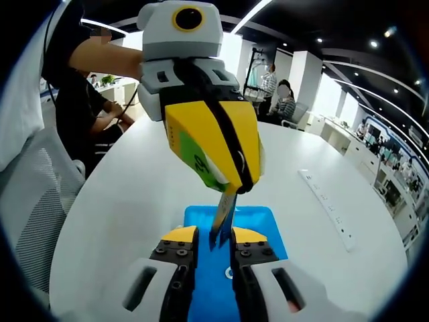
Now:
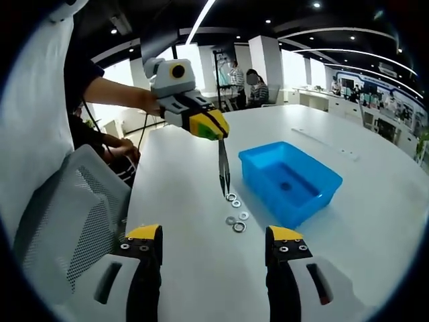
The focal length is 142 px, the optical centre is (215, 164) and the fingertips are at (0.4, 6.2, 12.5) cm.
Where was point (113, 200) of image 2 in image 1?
[66, 188]
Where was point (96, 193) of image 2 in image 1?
[52, 178]
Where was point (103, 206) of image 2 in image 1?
[55, 193]
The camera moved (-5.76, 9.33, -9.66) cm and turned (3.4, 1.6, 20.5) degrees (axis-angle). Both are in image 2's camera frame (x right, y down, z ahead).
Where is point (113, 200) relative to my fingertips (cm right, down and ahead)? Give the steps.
In image 1: (66, 188)
Lens distortion: too large to triangulate
Estimated depth ≈ 24.1 cm
Right of the camera ≈ -21.9 cm
Down from the camera ≈ 8.0 cm
From the fingertips = (right, down, depth) − fingertips = (-21.9, 8.0, 24.1) − (0.4, 6.2, 12.5) = (-22.3, 1.8, 11.6) cm
Between the fingers? no
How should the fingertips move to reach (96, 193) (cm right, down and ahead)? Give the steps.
In image 1: (52, 178)
Lens distortion: too large to triangulate
Estimated depth ≈ 20.5 cm
Right of the camera ≈ -23.9 cm
Down from the camera ≈ 5.9 cm
From the fingertips = (right, down, depth) − fingertips = (-23.9, 5.9, 20.5) − (0.4, 6.2, 12.5) = (-24.3, -0.3, 8.0) cm
Between the fingers? no
